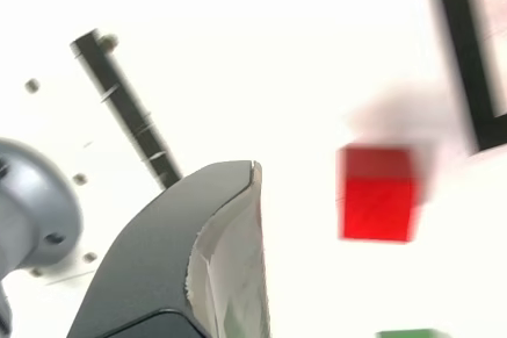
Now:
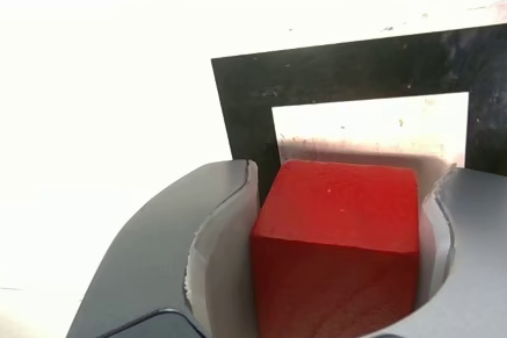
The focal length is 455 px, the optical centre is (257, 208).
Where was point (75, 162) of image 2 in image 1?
[311, 83]
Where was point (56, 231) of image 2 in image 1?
[290, 154]
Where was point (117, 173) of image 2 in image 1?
[346, 81]
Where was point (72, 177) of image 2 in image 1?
[307, 98]
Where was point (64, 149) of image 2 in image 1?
[301, 75]
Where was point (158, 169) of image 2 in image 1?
[381, 65]
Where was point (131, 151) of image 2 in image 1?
[358, 58]
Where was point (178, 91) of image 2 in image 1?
out of view
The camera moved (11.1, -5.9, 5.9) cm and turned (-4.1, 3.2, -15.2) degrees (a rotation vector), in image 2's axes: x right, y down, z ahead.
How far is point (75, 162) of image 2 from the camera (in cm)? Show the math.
Same point in image 1: (311, 83)
Lens distortion: small
With the camera's turn undone = (311, 83) rotated by (4.1, -3.2, 15.2) degrees = (322, 64)
Disparity in x = 322 - 75 = 247 px
Pixels from centre = 322 - 257 = 65 px
Depth = (focal length * move right - pixels from centre * move ahead) / disparity = (455 * 11.1 - 65 * 5.9) / 247 = (5050.5 - 383.5) / 247 = 4667 / 247 = 18.9 cm
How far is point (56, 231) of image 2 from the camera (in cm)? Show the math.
Same point in image 1: (290, 154)
Lens distortion: small
With the camera's turn undone = (290, 154) rotated by (4.1, -3.2, 15.2) degrees = (282, 129)
Disparity in x = 282 - 56 = 226 px
Pixels from centre = 282 - 257 = 25 px
Depth = (focal length * move right - pixels from centre * move ahead) / disparity = (455 * 11.1 - 25 * 5.9) / 226 = (5050.5 - 147.5) / 226 = 4903 / 226 = 21.7 cm
